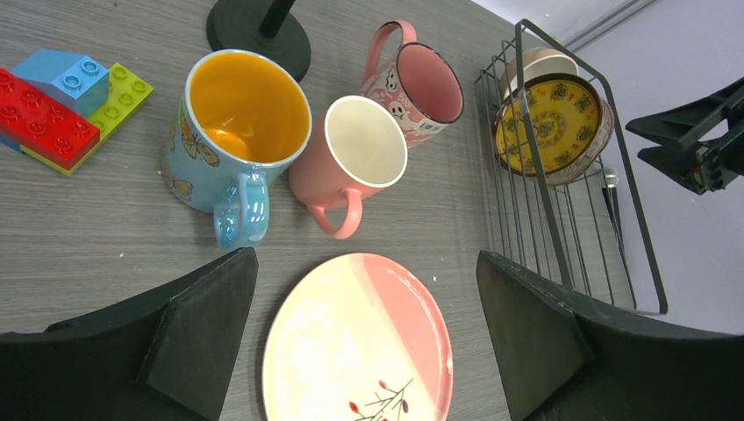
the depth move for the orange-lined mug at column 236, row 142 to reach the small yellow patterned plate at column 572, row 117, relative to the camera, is farther
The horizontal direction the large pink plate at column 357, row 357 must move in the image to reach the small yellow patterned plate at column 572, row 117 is right.
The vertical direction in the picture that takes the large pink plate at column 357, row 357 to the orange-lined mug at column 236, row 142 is up.
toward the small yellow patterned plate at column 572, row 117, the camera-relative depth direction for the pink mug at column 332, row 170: farther
